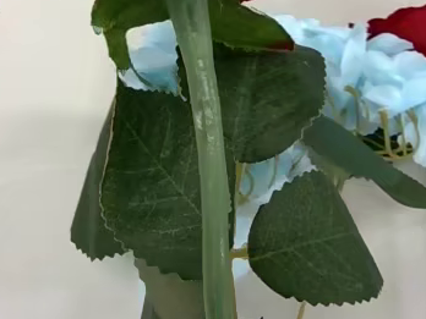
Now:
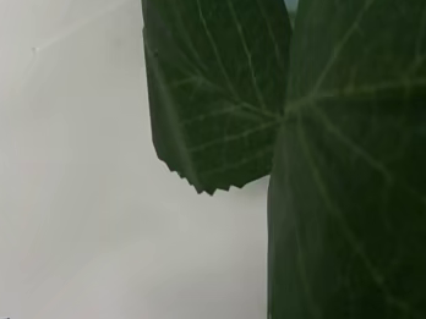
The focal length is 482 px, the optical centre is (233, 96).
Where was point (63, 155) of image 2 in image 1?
out of view
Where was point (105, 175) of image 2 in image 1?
out of view
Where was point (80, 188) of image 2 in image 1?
out of view
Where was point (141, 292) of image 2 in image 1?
out of view
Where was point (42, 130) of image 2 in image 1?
out of view
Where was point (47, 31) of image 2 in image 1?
out of view
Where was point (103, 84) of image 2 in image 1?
out of view
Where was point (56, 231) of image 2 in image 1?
out of view
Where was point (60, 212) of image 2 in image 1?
out of view
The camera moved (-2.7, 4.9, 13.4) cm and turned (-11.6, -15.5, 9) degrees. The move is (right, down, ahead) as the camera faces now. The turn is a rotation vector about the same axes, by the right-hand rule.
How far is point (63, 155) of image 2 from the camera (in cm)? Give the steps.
Match in image 1: out of view, so can't triangulate
Depth by eye ≈ 19.2 cm
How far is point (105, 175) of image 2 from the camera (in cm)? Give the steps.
Match in image 1: out of view, so can't triangulate
Depth by eye ≈ 19.3 cm
